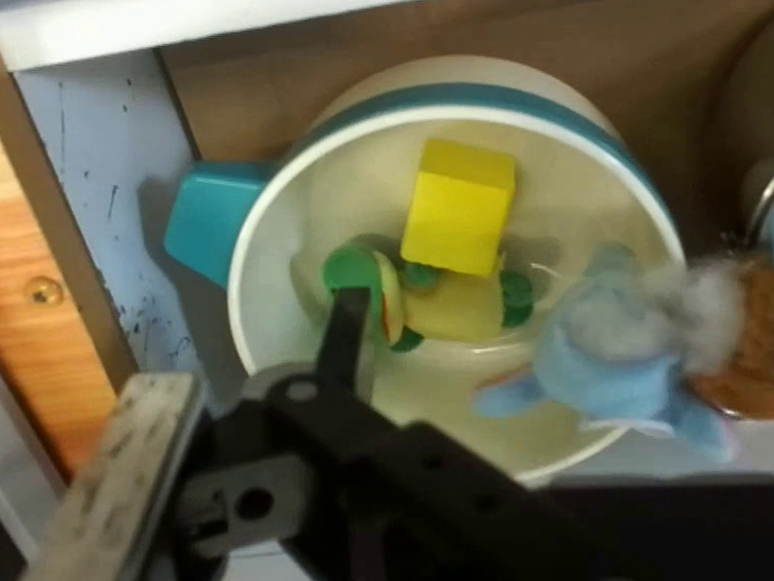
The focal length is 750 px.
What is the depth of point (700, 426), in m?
0.190
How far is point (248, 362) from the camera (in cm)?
21.5
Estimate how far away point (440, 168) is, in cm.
21.6
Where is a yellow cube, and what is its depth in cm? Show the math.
Pixel: (468, 175)
Opposite edges: (446, 268), (473, 147)
Size in pixels = sqrt((473 - 446)^2 + (268 - 147)^2) = 124 px
Real size: about 3.7 cm
Depth = focal length * real size / size in pixels = 750 * 3.7 / 124 = 22.4 cm
